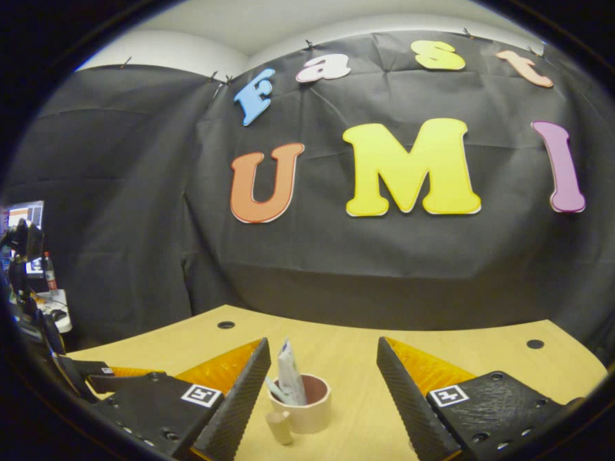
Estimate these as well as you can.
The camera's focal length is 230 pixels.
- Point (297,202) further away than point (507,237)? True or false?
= True.
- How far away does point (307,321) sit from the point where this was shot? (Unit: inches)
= 23.4
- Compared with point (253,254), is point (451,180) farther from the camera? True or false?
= False.
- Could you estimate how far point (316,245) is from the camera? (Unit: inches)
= 23.7
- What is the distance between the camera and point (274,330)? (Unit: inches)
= 20.7
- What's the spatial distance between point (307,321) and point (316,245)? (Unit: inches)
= 10.0
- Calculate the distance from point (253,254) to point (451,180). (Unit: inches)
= 24.7
